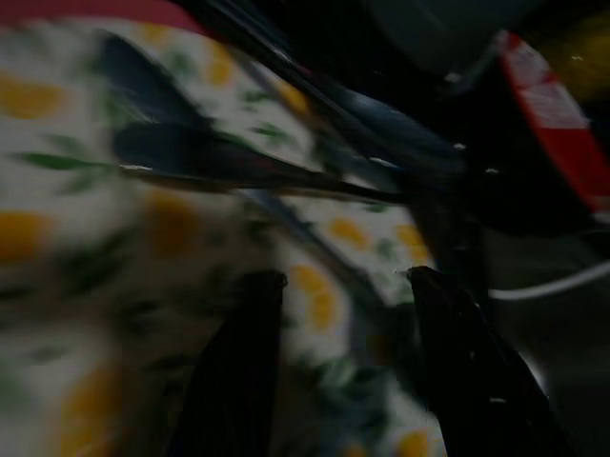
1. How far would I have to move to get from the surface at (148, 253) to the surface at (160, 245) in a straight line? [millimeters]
About 4 millimeters.
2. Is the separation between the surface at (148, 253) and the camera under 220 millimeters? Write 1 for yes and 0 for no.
1
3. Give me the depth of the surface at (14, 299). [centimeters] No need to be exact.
About 9 centimeters.
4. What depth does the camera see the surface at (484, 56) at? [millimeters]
About 216 millimeters.
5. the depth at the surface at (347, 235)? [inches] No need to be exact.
About 5 inches.
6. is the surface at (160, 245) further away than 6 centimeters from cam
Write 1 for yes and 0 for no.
1
